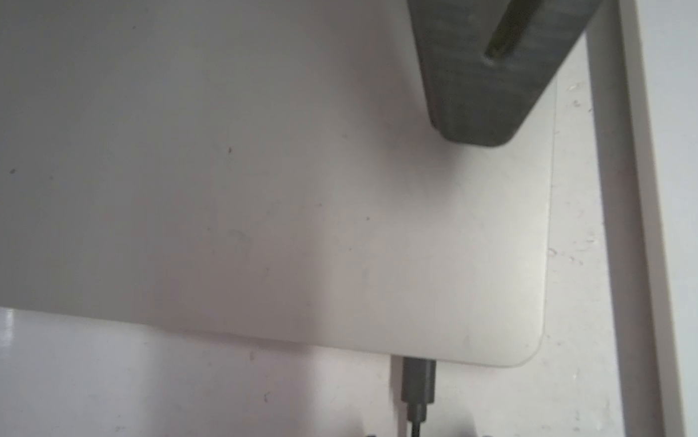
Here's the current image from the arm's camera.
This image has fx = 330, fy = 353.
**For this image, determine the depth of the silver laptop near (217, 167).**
~12.2 cm

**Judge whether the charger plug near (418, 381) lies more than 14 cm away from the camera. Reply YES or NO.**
NO

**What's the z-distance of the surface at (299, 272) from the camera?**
~10.7 cm

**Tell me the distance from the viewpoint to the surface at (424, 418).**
~9.1 cm

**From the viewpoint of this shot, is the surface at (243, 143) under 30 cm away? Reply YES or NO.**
YES

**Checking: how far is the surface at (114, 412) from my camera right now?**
~13.6 cm

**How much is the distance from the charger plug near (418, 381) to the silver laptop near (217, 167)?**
~9.1 cm

